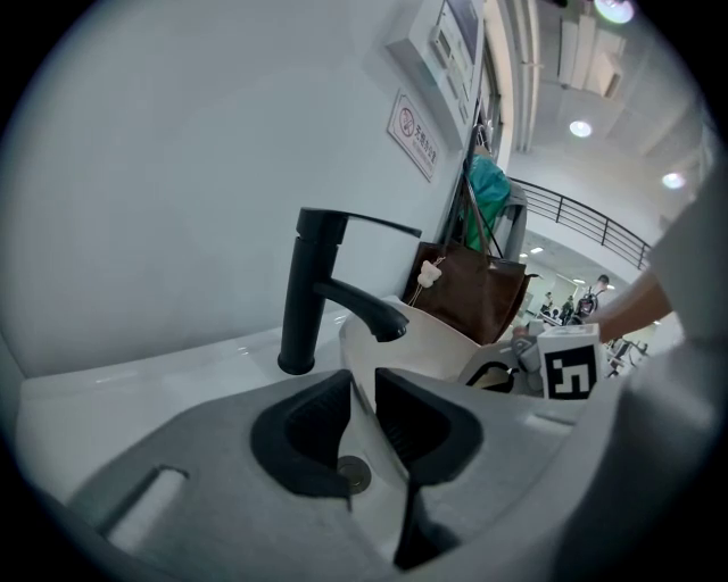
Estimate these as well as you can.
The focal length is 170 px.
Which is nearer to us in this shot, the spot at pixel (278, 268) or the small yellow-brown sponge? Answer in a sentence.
I don't see any small yellow-brown sponge in this image.

